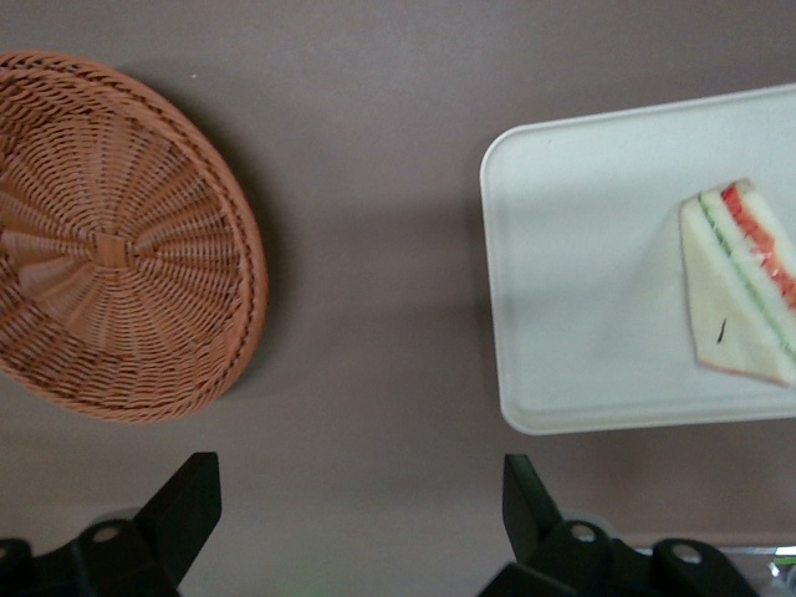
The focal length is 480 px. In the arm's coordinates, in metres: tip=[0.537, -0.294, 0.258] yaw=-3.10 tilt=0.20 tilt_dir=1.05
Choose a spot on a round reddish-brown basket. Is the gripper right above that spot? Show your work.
Round reddish-brown basket: pixel (111, 238)
Spot straight below the gripper: (417, 267)
Offset right in the image ≈ -0.256 m
Offset up in the image ≈ 0.026 m
Image right, in the arm's axes = (cos(yaw), sin(yaw)) = (cos(-3.10), sin(-3.10)) = (-0.999, -0.042)
Image up, in the arm's axes = (-sin(yaw), cos(yaw)) = (0.042, -0.999)
Move = offset right × image right + offset up × image up = -0.256 × (-0.999, -0.042) + 0.026 × (0.042, -0.999) = (0.257, -0.015) m
Goal = tip + move = (0.537, -0.294) + (0.257, -0.015) = (0.794, -0.309) m
Length of the move = √(0.257² + (-0.015)²) = 0.257 m
Lined up (within 0.02 m)? 0.257 ≥ 0.02, so no
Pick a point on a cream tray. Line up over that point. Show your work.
Cream tray: pixel (572, 299)
Spot straight below the gripper: (417, 267)
Offset right in the image ≈ 0.129 m
Offset up in the image ≈ -0.024 m
Image right, in the arm's axes = (cos(yaw), sin(yaw)) = (cos(-3.10), sin(-3.10)) = (-0.999, -0.042)
Image up, in the arm's axes = (-sin(yaw), cos(yaw)) = (0.042, -0.999)
Move = offset right × image right + offset up × image up = 0.129 × (-0.999, -0.042) + (-0.024) × (0.042, -0.999) = (-0.130, 0.019) m
Goal = tip + move = (0.537, -0.294) + (-0.130, 0.019) = (0.407, -0.275) m
Length of the move = √((-0.130)² + 0.019²) = 0.131 m
Lined up to begin with (within 0.02 m)? 0.131 ≥ 0.02, so no
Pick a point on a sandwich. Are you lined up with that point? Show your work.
Sandwich: pixel (741, 282)
Spot straight below the gripper: (417, 267)
Offset right in the image ≈ 0.223 m
Offset up in the image ≈ 0.009 m, after correcting for the viewing angle (in raw pixels, the point is below the landing spot)
Image right, in the arm's axes = (cos(yaw), sin(yaw)) = (cos(-3.10), sin(-3.10)) = (-0.999, -0.042)
Image up, in the arm's axes = (-sin(yaw), cos(yaw)) = (0.042, -0.999)
Move = offset right × image right + offset up × image up = 0.223 × (-0.999, -0.042) + 0.009 × (0.042, -0.999) = (-0.222, -0.018) m
Goal = tip + move = (0.537, -0.294) + (-0.222, -0.018) = (0.315, -0.312) m
Length of the move = √((-0.222)² + (-0.018)²) = 0.223 m
Lined up (within 0.02 m)? 0.223 ≥ 0.02, so no
